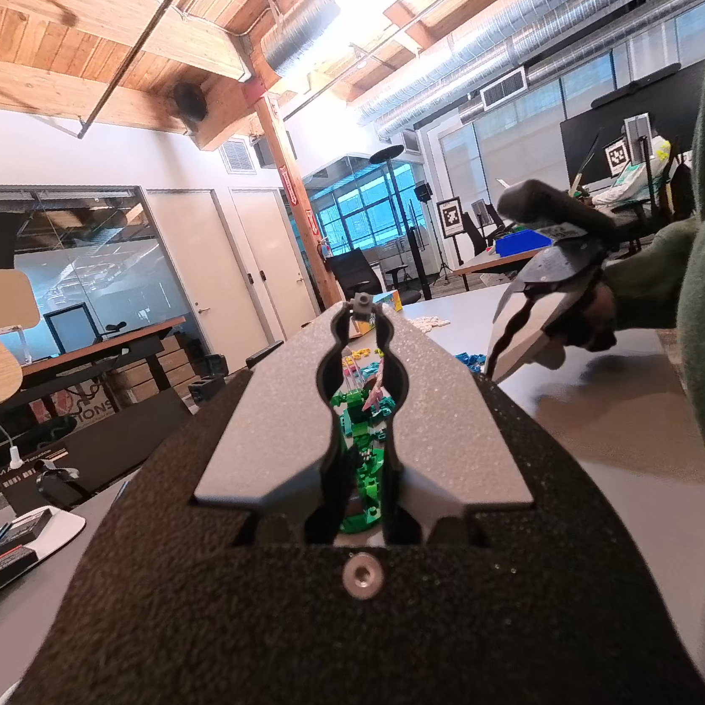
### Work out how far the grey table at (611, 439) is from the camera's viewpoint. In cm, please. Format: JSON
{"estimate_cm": 24}

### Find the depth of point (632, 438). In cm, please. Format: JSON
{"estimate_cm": 23}

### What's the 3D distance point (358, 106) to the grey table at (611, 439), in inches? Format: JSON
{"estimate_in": 228}

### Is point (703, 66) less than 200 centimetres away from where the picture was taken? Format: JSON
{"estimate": false}

